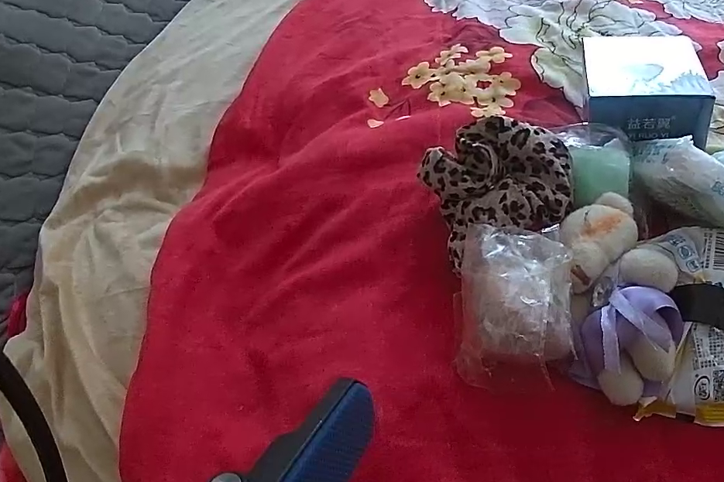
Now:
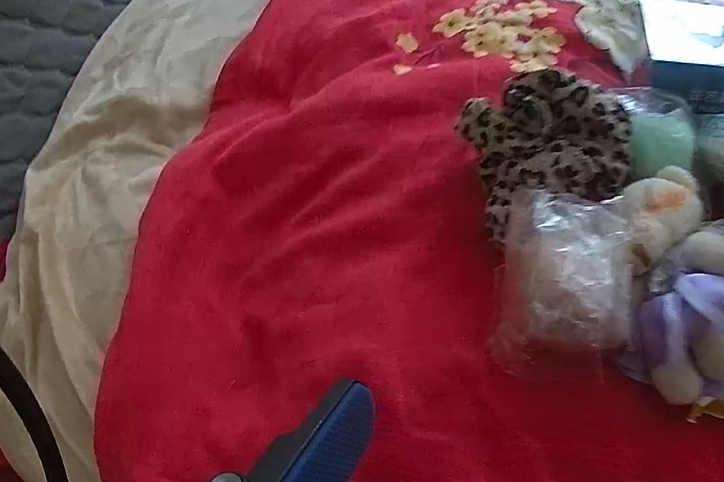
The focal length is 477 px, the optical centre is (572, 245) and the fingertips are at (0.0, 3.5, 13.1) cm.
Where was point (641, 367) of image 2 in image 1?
[589, 374]
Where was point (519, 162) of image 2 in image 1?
[473, 201]
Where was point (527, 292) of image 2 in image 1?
[478, 314]
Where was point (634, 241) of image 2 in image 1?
[572, 262]
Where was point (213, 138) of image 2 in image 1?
[211, 197]
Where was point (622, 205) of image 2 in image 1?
[559, 232]
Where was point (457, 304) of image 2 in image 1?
[427, 330]
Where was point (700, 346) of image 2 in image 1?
[635, 351]
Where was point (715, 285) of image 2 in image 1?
[645, 296]
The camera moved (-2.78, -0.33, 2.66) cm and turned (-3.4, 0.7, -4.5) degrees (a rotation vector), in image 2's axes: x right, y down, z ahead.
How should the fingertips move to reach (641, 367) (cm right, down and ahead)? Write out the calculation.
Match in image 1: (589, 374)
Lens distortion: small
Without the rotation = (589, 374) rotated by (3.4, -0.7, 4.5) degrees = (574, 345)
Disparity in x = 574 - 641 = -67 px
Pixels from centre = 574 - 572 = 2 px
Depth = (focal length * move right - pixels from centre * move ahead) / disparity = (477 * (-2.78) - 2 * 2.66) / (-67) = (-1326.06 - 5.32) / (-67) = -1331.38 / (-67) = 19.9 cm
Right of the camera: about 3.0 cm
Down from the camera: about 5.3 cm
From the fingertips = (right, down, depth) - fingertips = (3.0, 5.3, 19.9) - (0.0, 3.5, 13.1) = (3.0, 1.8, 6.8) cm
Is that point where the fingertips would close? no
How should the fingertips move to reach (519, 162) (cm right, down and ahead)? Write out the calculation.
Match in image 1: (473, 201)
Lens distortion: small
Without the rotation = (473, 201) rotated by (3.4, -0.7, 4.5) degrees = (471, 164)
Disparity in x = 471 - 519 = -48 px
Pixels from centre = 471 - 572 = -101 px
Depth = (focal length * move right - pixels from centre * move ahead) / disparity = (477 * (-2.78) - (-101) * 2.66) / (-48) = (-1326.06 - (-268.66)) / (-48) = -1057.4 / (-48) = 22.0 cm
Right of the camera = (x - centre x) * depth / focal length = (519 - 572) * 22.0 / 477 = -2.4 cm
Down from the camera = (y - centre y) * depth / focal length = (162 - 245) * 22.0 / 477 = -3.8 cm
From the fingertips = (right, down, depth) - fingertips = (-2.4, -3.8, 22.0) - (0.0, 3.5, 13.1) = (-2.4, -7.3, 8.9) cm
Is that point where the fingertips would close? no
